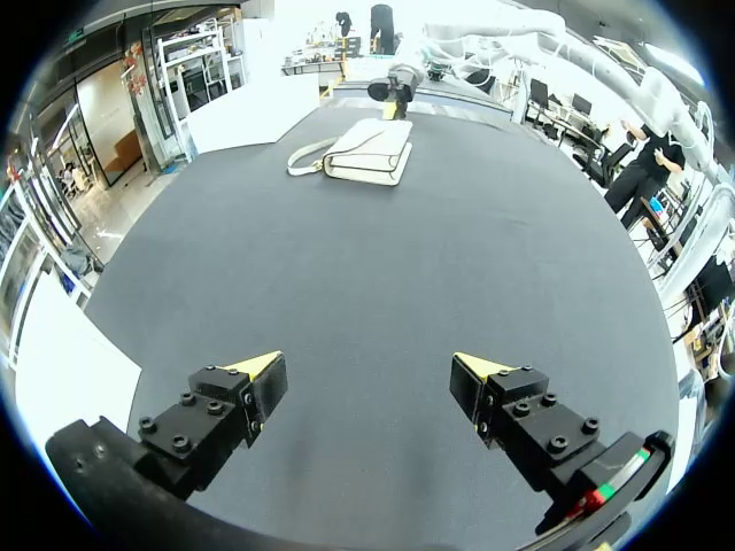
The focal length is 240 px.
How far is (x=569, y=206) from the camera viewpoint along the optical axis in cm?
42.0

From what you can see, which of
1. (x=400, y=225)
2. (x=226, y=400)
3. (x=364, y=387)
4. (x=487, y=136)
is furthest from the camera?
(x=487, y=136)

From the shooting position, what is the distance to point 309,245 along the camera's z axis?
0.328m

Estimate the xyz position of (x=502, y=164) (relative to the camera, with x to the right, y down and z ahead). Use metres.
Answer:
(0.345, -0.278, 0.506)

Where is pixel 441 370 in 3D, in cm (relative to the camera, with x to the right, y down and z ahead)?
(7.6, 9.8, 22.6)

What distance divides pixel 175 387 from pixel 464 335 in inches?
13.63

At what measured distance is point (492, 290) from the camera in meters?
0.282

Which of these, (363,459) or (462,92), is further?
(462,92)

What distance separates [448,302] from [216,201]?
45.7 cm

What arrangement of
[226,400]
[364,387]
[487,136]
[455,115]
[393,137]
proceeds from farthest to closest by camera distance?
1. [455,115]
2. [487,136]
3. [393,137]
4. [364,387]
5. [226,400]

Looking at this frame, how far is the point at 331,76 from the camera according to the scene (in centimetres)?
418.9

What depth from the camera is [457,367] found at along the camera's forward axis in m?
0.101

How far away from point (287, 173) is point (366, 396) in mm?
433

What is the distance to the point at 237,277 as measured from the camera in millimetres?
295

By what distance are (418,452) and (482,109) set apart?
1504mm

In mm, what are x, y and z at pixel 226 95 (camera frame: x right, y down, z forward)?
(-488, -621, 569)

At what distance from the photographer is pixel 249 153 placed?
536 millimetres

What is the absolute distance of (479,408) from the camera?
0.077 metres

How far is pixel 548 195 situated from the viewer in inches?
17.16

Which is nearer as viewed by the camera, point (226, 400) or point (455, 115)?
point (226, 400)

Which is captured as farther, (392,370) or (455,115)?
(455,115)

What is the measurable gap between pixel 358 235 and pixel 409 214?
92mm

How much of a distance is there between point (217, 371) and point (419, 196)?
394 mm
